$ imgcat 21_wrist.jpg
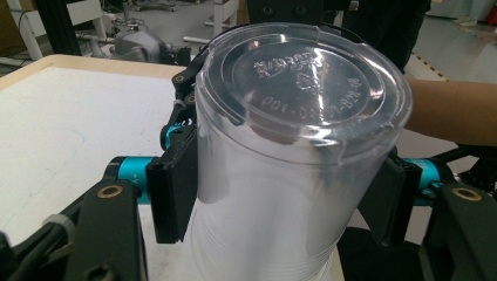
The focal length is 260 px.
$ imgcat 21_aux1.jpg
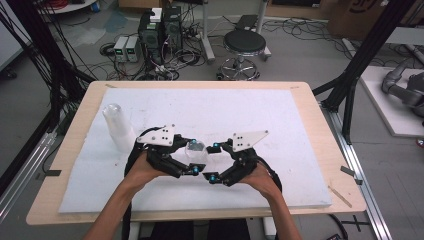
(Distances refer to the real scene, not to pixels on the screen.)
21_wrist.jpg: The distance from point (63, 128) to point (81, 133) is 3.2 centimetres.
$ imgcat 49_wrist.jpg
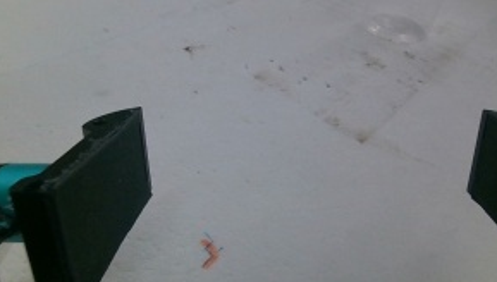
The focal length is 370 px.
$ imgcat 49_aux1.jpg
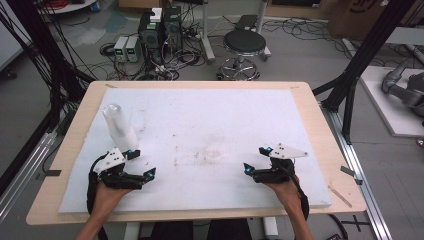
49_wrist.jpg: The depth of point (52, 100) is 18.7 centimetres.
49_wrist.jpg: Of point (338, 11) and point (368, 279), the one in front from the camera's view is point (368, 279).
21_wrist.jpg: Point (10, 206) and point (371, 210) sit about 32.4 centimetres from each other.
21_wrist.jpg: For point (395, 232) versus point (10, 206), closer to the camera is point (395, 232).
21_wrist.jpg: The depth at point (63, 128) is 35.7 centimetres.
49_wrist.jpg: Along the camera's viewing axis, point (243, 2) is 28.4 centimetres out.
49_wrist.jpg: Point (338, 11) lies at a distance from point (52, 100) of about 21.0 centimetres.
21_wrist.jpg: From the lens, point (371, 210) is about 9.3 centimetres away.
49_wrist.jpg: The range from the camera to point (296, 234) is 14.0 centimetres.
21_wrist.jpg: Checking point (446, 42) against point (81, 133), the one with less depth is point (81, 133).
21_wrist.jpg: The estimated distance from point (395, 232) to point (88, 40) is 276.3 centimetres.
